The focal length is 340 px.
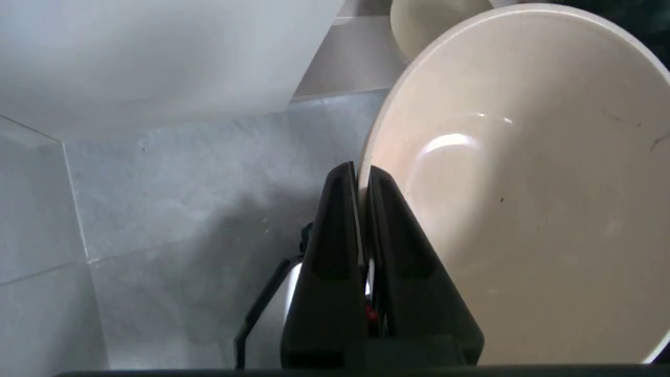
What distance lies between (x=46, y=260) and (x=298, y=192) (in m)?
0.465

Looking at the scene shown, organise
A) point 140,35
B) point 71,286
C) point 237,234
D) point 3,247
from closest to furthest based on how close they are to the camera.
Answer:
point 140,35, point 3,247, point 71,286, point 237,234

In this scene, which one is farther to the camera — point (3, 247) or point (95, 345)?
point (95, 345)

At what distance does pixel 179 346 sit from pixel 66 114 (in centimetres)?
49.6

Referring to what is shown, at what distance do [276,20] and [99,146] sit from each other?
1.828 ft

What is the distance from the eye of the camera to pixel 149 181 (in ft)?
2.274

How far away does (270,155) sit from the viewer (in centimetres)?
77.0

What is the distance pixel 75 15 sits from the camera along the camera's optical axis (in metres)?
0.240

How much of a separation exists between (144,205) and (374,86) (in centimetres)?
52.5

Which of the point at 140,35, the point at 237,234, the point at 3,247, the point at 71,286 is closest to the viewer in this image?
the point at 140,35

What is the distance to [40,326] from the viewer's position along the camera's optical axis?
1.545 ft

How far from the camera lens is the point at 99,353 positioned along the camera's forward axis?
632mm

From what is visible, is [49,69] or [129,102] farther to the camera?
[129,102]

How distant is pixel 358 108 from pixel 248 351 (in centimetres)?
57.2

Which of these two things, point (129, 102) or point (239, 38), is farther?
point (129, 102)

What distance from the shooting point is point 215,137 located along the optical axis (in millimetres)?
735

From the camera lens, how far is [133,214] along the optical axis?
681 mm

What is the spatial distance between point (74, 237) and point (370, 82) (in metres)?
0.634

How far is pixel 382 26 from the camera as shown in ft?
2.264

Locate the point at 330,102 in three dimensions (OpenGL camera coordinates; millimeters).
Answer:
(-7, 213, -805)

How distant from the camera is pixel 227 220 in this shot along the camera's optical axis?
2.419 feet

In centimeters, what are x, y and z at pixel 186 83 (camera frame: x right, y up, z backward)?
(-17.9, 13.3, -41.4)

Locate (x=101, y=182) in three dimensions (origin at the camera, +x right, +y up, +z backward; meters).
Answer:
(-0.460, 0.018, -0.666)
